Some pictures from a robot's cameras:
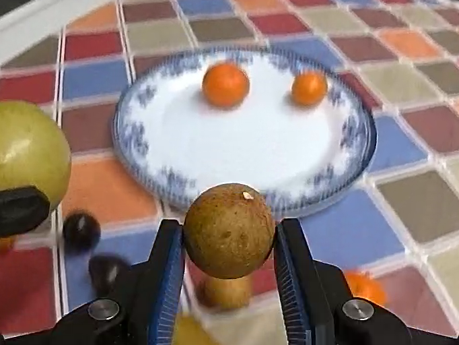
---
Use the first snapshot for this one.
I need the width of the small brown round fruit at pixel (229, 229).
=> 2.6 centimeters
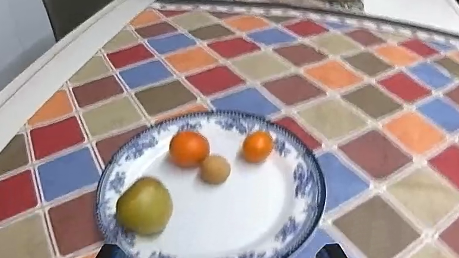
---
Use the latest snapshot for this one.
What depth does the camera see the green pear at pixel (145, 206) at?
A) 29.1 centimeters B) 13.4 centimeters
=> A
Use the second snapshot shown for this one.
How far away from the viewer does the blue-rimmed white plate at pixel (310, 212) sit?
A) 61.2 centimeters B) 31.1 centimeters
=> B
